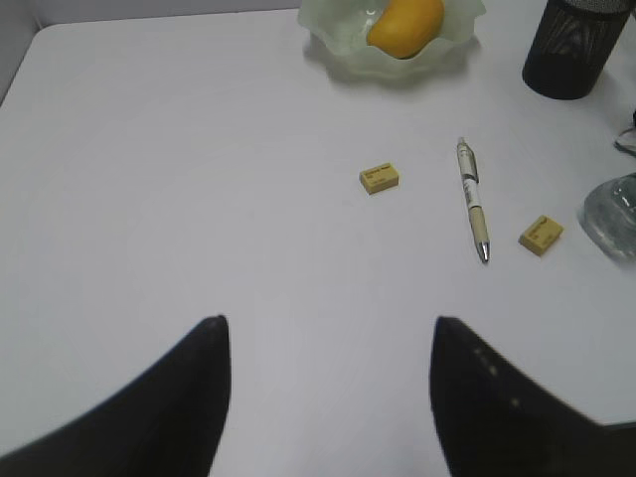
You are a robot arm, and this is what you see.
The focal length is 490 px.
Question: How wide is the eraser near (542, 234) where the fingers would close on it? Give it in cm. Answer in JSON.
Answer: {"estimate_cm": 2.1}

